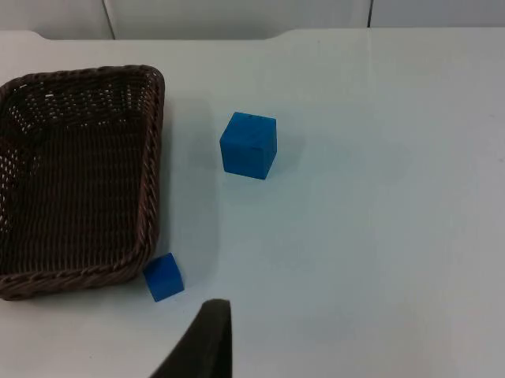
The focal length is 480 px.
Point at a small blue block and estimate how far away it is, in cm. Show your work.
Location: (248, 142)
Endpoints: (242, 174), (254, 115)
Span in the image = sqrt((254 - 242)^2 + (174 - 115)^2) = 60 px
Real span ≈ 6.6 cm
Distance from the camera = focal length * real span / span in the image = 480 * 6.6 / 60 = 52.8 cm
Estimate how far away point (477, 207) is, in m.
0.488
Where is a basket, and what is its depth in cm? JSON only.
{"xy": [81, 130], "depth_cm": 59.0}
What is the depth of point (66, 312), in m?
0.438
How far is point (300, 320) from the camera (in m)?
0.418
